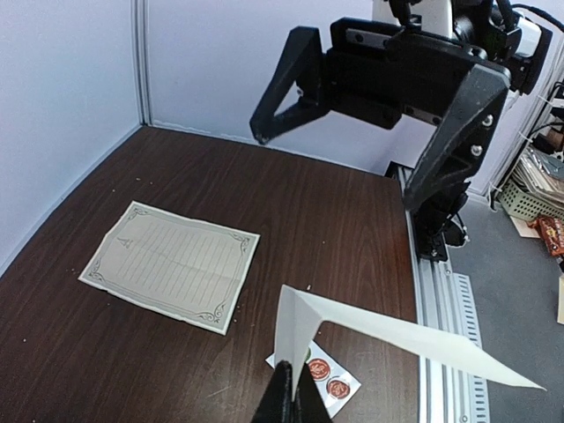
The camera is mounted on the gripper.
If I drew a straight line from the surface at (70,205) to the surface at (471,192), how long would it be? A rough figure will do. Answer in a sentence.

A straight line from the surface at (70,205) to the surface at (471,192) would be 98 cm long.

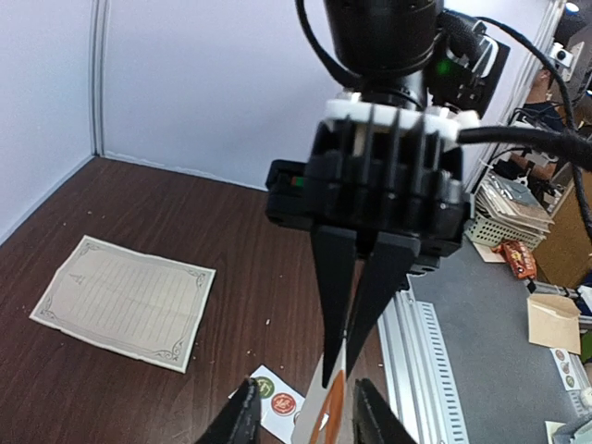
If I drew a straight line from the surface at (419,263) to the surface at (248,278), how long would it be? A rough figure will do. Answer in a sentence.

A straight line from the surface at (419,263) to the surface at (248,278) would be 38 cm long.

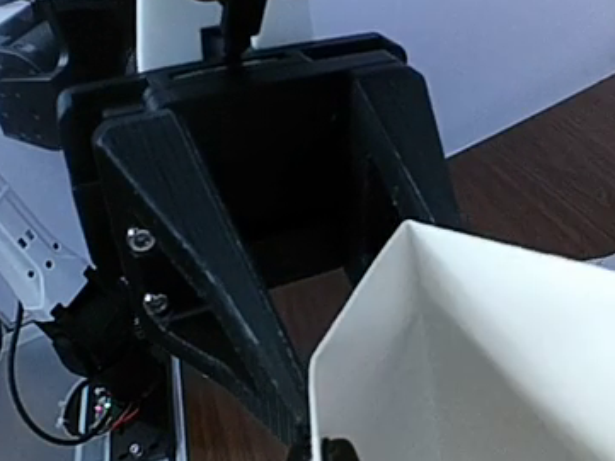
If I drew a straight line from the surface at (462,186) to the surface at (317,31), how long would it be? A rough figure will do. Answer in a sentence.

A straight line from the surface at (462,186) to the surface at (317,31) would be 24 cm long.

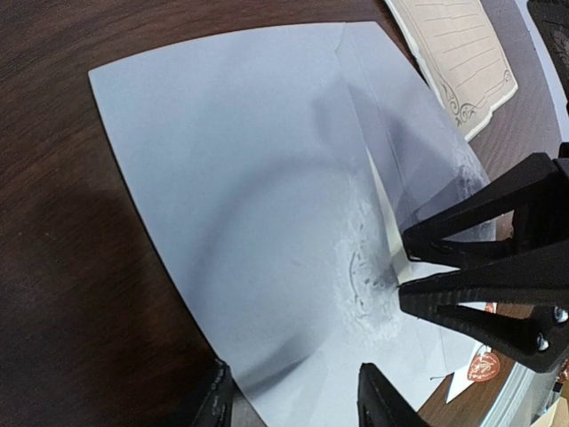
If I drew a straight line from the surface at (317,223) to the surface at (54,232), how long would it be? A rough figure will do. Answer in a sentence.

A straight line from the surface at (317,223) to the surface at (54,232) would be 9 cm long.

